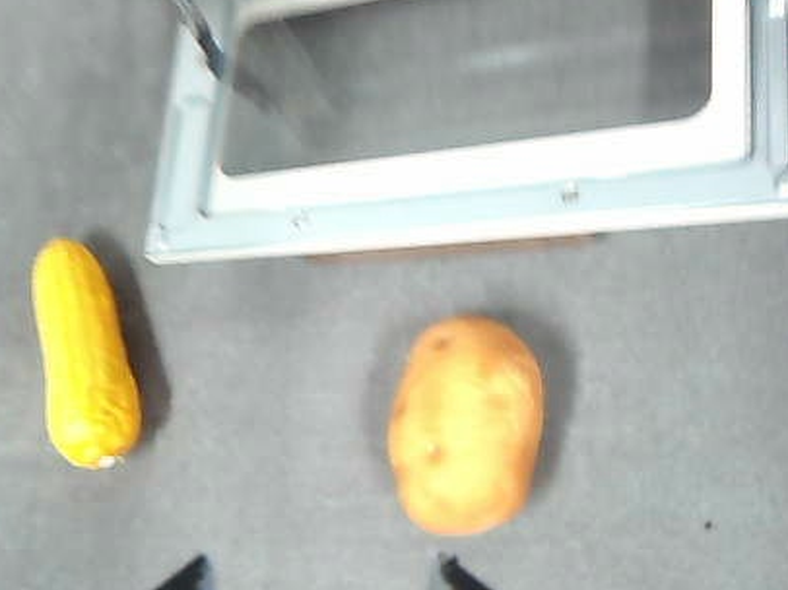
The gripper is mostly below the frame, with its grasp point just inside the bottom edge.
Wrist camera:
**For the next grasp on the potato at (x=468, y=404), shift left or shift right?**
right

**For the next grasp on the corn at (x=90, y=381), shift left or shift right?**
left

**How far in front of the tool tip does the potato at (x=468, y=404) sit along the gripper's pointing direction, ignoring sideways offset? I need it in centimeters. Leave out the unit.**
20.3

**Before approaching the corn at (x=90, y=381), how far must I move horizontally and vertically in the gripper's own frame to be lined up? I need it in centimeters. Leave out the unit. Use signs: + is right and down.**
-12.0, 7.5

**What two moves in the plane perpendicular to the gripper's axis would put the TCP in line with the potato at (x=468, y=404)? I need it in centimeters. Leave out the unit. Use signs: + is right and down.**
5.4, 5.0

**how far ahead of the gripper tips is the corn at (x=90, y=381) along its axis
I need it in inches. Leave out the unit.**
11.8

